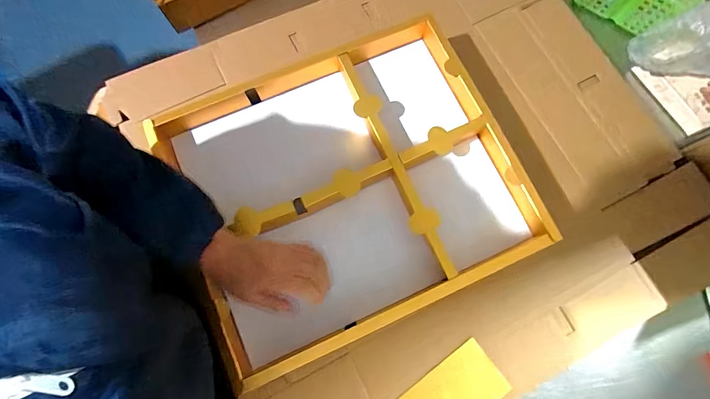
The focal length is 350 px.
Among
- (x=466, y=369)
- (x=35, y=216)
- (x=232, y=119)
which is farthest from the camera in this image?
(x=232, y=119)

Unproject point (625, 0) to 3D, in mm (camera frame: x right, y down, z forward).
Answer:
(527, -388, 666)

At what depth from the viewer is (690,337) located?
564 millimetres

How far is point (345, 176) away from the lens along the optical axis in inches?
18.44

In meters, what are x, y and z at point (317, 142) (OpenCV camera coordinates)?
(-0.056, -0.085, 0.518)

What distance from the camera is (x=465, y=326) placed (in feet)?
1.614

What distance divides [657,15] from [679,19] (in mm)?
71

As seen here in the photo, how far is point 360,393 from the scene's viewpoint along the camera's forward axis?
18.94 inches

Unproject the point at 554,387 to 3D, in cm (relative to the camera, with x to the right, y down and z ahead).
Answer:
(33.1, 31.3, 55.9)

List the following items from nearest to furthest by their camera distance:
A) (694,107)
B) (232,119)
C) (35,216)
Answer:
(35,216), (232,119), (694,107)

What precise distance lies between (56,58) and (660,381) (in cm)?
250.0

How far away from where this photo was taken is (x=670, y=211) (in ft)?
1.736

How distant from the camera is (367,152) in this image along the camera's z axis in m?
0.514

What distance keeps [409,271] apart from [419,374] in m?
0.150

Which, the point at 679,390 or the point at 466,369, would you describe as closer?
the point at 466,369

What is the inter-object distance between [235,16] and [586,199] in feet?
2.493

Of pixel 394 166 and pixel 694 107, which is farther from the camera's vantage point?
pixel 694 107

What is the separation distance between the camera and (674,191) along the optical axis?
53.6 cm

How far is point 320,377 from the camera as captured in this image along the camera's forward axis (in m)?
0.495

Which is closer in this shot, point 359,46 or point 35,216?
point 35,216

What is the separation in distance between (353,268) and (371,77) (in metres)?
0.311

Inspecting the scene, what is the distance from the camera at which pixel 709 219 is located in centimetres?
52.2

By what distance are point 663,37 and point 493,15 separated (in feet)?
1.007
